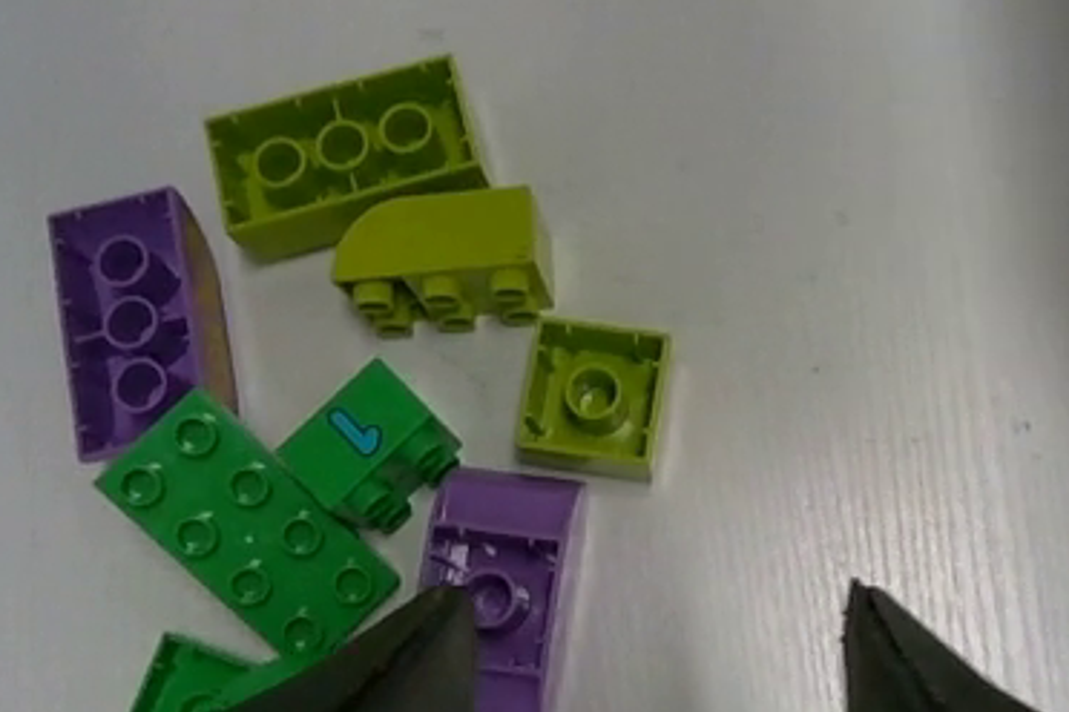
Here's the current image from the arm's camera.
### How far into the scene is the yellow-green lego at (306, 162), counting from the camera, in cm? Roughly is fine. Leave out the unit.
27

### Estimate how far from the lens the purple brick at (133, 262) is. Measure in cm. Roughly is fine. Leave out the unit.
28

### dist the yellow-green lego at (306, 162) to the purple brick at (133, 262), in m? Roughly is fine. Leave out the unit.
0.05

